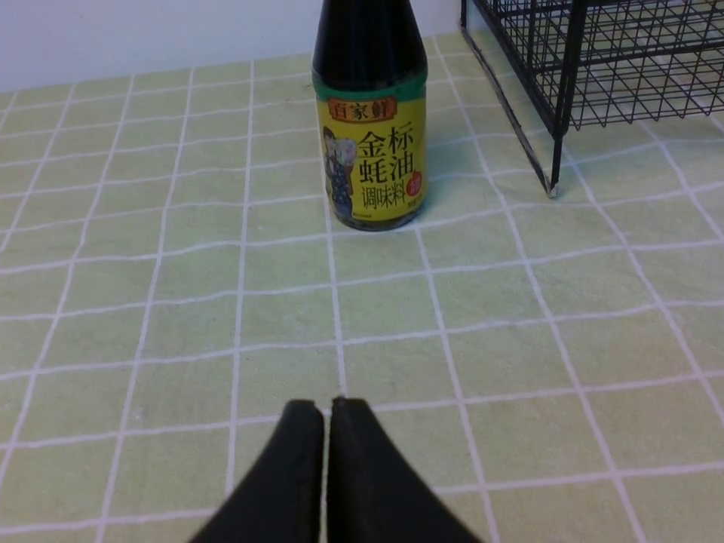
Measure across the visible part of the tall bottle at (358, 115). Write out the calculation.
Real size ≈ 5.3 cm
Edges: (318, 115), (425, 115)
Size in pixels = 425 - 318 = 107 px
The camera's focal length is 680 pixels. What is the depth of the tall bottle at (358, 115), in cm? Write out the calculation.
Depth = focal length × real size / size in pixels = 680 × 5.3 / 107 = 33.7 cm
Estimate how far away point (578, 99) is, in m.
0.44
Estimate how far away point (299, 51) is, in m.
0.55
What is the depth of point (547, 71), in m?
0.40
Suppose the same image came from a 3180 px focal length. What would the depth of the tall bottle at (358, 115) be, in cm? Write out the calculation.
Depth = focal length × real size / size in pixels = 3180 × 5.3 / 107 = 157.5 cm
